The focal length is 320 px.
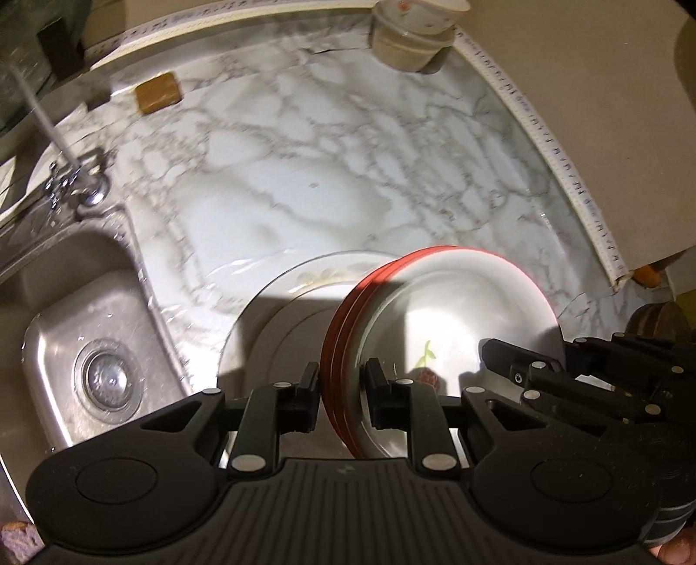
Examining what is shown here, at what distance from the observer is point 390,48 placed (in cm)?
33.4

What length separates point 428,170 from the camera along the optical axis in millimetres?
330

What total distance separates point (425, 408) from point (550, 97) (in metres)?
0.400

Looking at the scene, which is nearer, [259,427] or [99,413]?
[259,427]

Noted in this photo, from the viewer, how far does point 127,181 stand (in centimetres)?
24.9

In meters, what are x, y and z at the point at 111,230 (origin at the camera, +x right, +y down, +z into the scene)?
(-0.231, -0.060, 0.258)

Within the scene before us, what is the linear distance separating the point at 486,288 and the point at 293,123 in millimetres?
259

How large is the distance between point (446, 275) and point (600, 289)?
0.324 m

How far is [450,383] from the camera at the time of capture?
0.176m

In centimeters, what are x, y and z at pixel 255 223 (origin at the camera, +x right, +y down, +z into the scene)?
(-7.7, -5.8, 27.0)

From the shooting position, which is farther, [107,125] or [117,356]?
[117,356]

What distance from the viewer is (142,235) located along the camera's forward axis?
0.244 meters

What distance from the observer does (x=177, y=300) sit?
241 mm

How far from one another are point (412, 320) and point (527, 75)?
1.189 ft

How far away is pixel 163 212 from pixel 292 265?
0.128 metres

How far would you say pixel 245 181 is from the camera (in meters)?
0.276

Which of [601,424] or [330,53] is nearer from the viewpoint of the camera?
[601,424]

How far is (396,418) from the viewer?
10.3cm

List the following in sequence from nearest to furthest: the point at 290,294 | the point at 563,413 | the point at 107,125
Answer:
the point at 563,413, the point at 290,294, the point at 107,125

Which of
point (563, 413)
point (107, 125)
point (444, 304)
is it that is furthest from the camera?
point (107, 125)

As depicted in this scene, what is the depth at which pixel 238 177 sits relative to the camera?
276mm

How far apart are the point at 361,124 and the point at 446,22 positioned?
0.175m

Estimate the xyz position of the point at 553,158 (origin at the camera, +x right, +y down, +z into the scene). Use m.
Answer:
(0.257, -0.163, 0.317)
